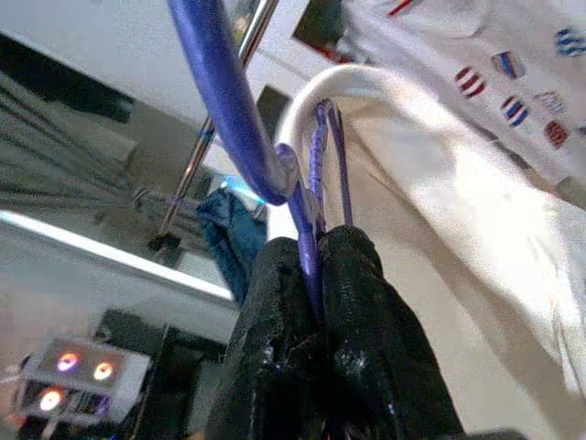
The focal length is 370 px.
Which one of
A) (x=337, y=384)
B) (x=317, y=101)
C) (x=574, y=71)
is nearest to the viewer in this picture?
(x=337, y=384)

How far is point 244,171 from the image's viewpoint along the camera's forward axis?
0.06m

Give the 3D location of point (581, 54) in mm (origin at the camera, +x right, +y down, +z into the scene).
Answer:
(341, -190, 436)

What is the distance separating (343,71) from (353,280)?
0.329ft

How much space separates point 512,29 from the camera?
0.46 metres

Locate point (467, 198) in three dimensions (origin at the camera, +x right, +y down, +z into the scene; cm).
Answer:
(8.4, -0.8, 17.7)

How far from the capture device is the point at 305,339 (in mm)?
63

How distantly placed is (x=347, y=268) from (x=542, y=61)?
1.804 ft

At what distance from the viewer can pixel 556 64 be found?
0.47 m

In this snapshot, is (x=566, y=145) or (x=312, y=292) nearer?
(x=312, y=292)

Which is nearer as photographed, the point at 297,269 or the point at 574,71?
the point at 297,269

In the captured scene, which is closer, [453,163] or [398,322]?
[398,322]

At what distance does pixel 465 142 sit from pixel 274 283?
0.14m

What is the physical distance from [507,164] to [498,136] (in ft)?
1.77

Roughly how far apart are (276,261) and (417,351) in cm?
3.1

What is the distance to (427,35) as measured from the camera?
539mm

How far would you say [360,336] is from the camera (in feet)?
0.20

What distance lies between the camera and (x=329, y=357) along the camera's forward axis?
64mm

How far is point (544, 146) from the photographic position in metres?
0.61

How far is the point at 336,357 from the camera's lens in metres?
0.06

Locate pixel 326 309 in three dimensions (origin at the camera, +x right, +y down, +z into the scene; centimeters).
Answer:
(0.6, 1.7, 6.9)

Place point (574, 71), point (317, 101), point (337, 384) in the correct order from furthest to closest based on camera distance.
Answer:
point (574, 71) > point (317, 101) > point (337, 384)
